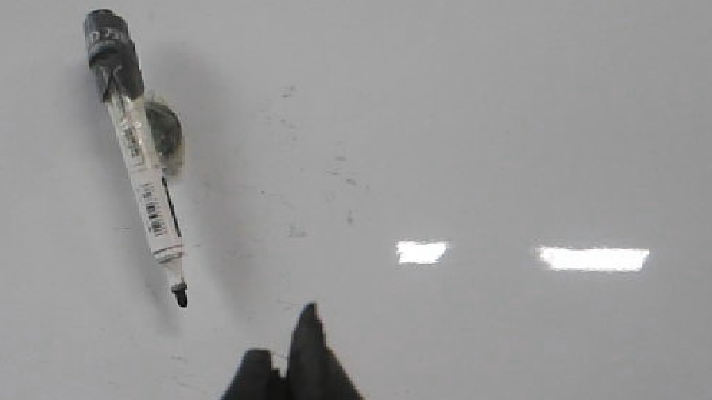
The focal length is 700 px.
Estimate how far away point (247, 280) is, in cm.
33.0
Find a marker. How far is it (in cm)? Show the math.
Location: (111, 48)
Endpoints: (100, 10), (169, 286)
Apparent size = sqrt((169 - 100)^2 + (286 - 10)^2) = 284 px
Actual size ≈ 12.9 cm
Depth = focal length * actual size / apparent size = 700 * 12.9 / 284 = 31.8 cm
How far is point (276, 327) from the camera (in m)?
0.33
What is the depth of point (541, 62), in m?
0.33
